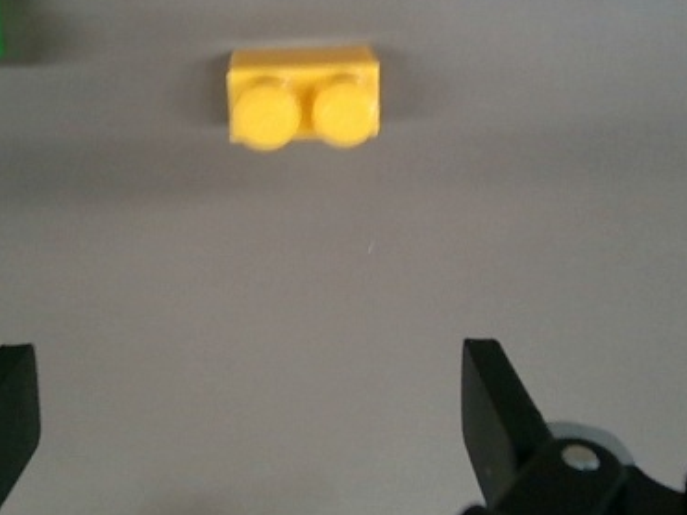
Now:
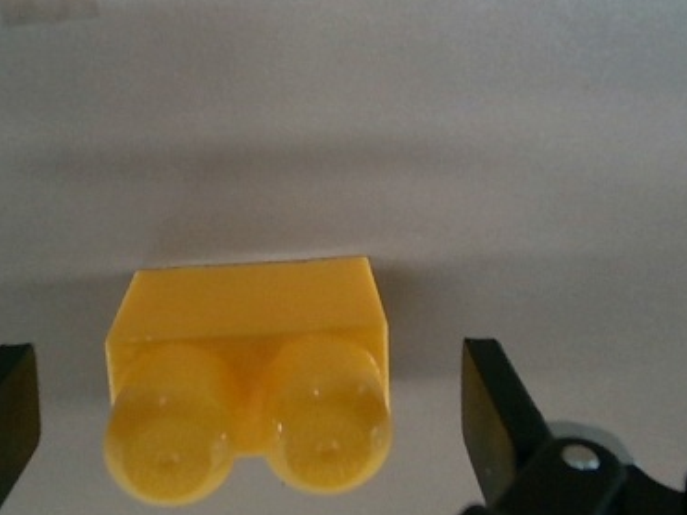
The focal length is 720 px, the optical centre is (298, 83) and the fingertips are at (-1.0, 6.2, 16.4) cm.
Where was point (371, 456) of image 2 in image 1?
[369, 120]
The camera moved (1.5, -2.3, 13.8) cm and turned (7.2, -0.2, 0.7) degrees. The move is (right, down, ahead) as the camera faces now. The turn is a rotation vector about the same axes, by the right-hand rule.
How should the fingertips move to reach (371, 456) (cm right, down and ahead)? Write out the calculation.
Match in image 1: (369, 120)
Lens distortion: small
Corrected for the turn = (369, 120) rotated by (-7.2, 0.2, -0.7) degrees = (374, 211)
Shift in y = 211 − 456 = -245 px
Pixels from centre = 211 − 83 = 128 px
Depth = (focal length × move down − pixels from centre × move ahead) ÷ shift = (720 × (-2.3) − 128 × 13.8) ÷ (-245) = (-1656 − 1766.4) ÷ (-245) = -3422.4 ÷ (-245) = 14.0 cm
Right of the camera = (x − centre x) × depth ÷ focal length = (371 − 298) × 14.0 ÷ 720 = 1.4 cm
Down from the camera = (y − centre y) × depth ÷ focal length = (456 − 83) × 14.0 ÷ 720 = 7.3 cm
From the fingertips = (right, down, depth) − fingertips = (1.4, 7.3, 14.0) − (-1.0, 6.2, 16.4) = (2.4, 1.1, -2.4) cm
Is that point where the fingertips would close? maybe
